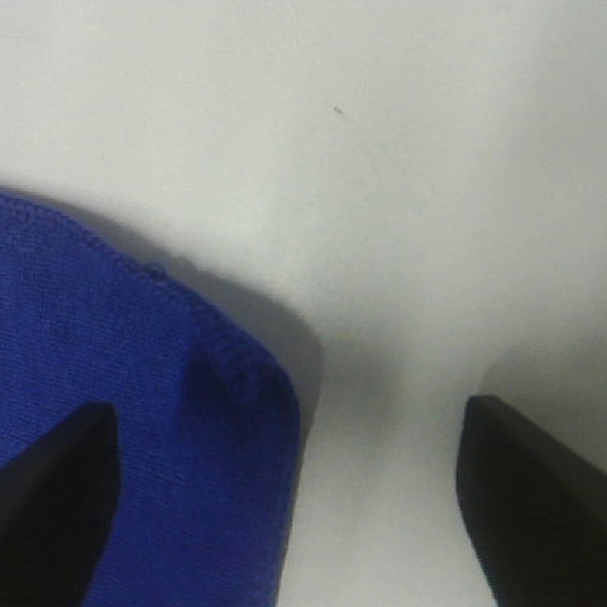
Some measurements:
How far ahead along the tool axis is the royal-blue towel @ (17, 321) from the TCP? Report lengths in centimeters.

3.0 cm

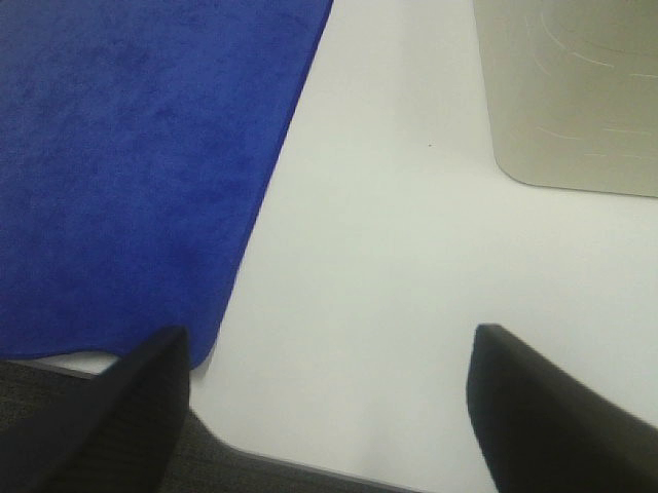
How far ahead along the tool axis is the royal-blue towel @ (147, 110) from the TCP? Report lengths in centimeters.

34.1 cm

